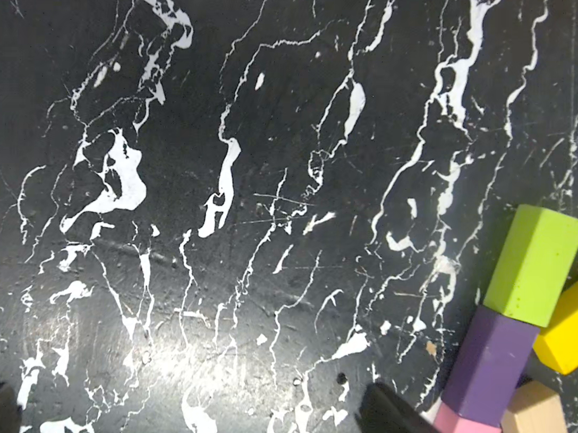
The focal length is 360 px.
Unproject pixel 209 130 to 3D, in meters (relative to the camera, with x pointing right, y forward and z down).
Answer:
(-0.043, 0.183, -0.043)

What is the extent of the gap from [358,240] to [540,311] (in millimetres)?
110

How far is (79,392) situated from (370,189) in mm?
196

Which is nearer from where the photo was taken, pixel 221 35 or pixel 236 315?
pixel 221 35

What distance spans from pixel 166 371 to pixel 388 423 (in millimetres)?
143

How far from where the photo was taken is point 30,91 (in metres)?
0.15

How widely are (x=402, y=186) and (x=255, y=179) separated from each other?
86mm

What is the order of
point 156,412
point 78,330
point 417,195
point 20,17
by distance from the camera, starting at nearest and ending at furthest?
point 20,17 → point 78,330 → point 156,412 → point 417,195

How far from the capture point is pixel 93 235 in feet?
0.56

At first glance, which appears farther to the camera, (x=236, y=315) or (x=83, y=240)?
(x=236, y=315)

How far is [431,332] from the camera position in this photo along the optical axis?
24.8 cm

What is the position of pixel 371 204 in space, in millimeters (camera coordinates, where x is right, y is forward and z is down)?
(43, 221, -7)

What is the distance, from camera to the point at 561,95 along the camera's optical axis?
9.78 inches

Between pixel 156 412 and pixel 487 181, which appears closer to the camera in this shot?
pixel 156 412

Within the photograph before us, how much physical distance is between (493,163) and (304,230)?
0.380 ft

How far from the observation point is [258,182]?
7.73 inches

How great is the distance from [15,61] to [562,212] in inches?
12.57

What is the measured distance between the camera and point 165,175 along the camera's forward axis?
17.9 cm

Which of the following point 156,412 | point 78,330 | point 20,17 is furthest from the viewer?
point 156,412

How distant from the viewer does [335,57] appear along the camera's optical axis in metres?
0.20

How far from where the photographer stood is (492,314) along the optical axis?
24.6 cm

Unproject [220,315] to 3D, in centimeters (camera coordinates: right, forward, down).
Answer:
(-4.0, 20.1, 5.3)

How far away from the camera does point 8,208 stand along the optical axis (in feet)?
0.50
